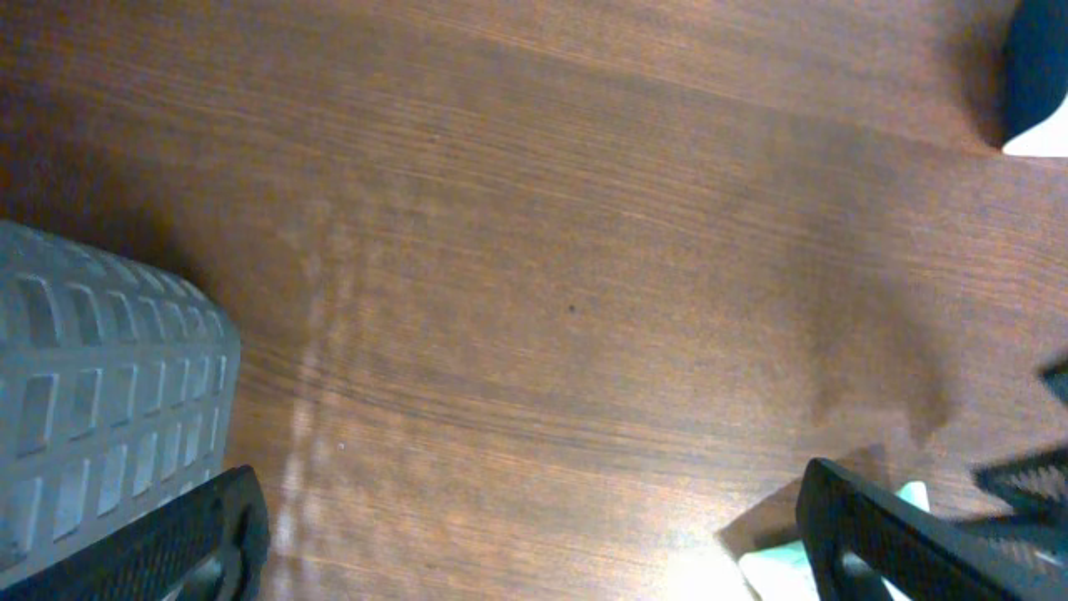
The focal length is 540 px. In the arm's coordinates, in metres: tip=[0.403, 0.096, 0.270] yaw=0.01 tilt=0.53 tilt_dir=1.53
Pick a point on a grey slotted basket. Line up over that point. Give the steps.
Grey slotted basket: pixel (120, 348)
Spot straight below the gripper: (519, 380)
Error right in the picture ≈ -0.169 m
Error up in the picture ≈ 0.022 m
Picture right, in the arm's axes = (cos(yaw), sin(yaw)) = (cos(0.01), sin(0.01)) = (1.000, 0.010)
Picture up, in the arm's axes = (-sin(yaw), cos(yaw)) = (-0.010, 1.000)
Move = error right * picture right + error up * picture up = -0.169 * (1.000, 0.010) + 0.022 * (-0.010, 1.000) = (-0.169, 0.020) m
New position = tip + move = (0.403, 0.096) + (-0.169, 0.020) = (0.234, 0.116) m
Distance to move = sqrt((-0.169)^2 + 0.020^2) = 0.170 m
Lined up to begin with (within 0.02 m)? 0.170 >= 0.02, so no
